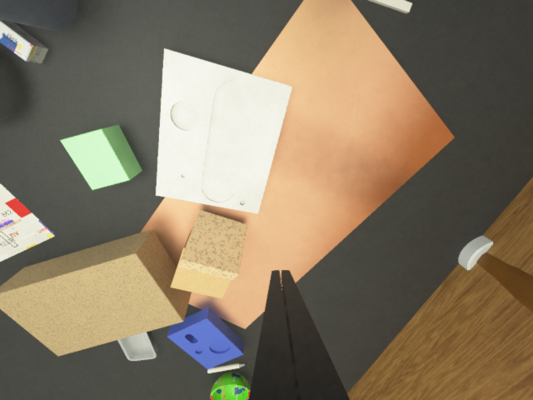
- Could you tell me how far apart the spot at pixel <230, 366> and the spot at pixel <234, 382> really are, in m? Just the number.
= 0.034
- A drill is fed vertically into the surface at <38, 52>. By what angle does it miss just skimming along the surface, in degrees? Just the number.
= 0
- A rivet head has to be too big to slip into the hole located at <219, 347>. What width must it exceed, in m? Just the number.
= 0.042
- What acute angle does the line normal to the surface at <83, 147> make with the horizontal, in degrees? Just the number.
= 90
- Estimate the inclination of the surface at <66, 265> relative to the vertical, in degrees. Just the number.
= 0
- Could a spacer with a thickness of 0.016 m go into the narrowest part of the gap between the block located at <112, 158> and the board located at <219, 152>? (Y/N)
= Y
